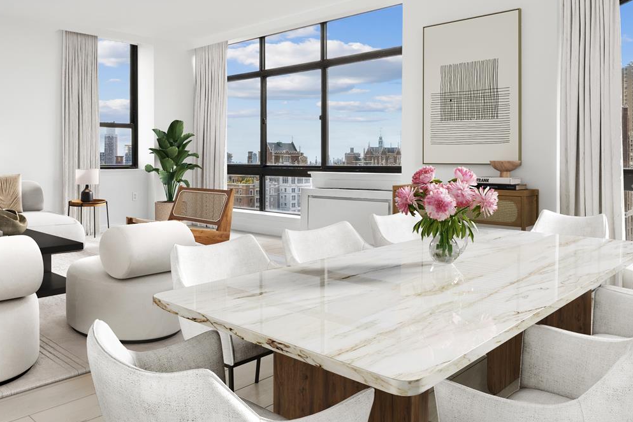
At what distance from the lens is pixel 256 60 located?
7373 millimetres

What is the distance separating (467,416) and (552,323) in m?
1.42

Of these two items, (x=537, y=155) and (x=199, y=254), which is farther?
(x=537, y=155)

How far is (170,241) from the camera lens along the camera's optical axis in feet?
10.2

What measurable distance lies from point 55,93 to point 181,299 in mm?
5999

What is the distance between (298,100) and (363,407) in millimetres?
6097

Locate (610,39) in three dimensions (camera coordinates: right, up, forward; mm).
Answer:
(2044, 1214, 3980)

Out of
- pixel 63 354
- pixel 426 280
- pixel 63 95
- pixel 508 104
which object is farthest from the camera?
pixel 63 95

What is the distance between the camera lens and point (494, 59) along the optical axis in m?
4.92

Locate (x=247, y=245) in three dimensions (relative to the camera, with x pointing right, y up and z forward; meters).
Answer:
(-0.29, -0.14, 2.32)

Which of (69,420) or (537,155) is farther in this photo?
(537,155)

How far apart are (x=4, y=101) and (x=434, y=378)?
21.5 feet

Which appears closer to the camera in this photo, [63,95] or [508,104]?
[508,104]

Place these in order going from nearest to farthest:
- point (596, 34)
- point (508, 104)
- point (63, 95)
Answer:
point (596, 34)
point (508, 104)
point (63, 95)

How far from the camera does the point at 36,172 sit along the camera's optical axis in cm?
647

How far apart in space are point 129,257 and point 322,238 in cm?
106

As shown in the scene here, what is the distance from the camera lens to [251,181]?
7.61 metres

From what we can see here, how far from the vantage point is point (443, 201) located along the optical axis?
198cm

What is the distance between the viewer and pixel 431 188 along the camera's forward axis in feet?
6.68

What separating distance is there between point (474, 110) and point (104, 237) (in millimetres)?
3480

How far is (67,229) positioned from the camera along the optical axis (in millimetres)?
5585

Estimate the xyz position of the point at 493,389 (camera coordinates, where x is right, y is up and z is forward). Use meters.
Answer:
(0.75, -0.75, 2.51)

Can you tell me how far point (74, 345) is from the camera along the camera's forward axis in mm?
3054
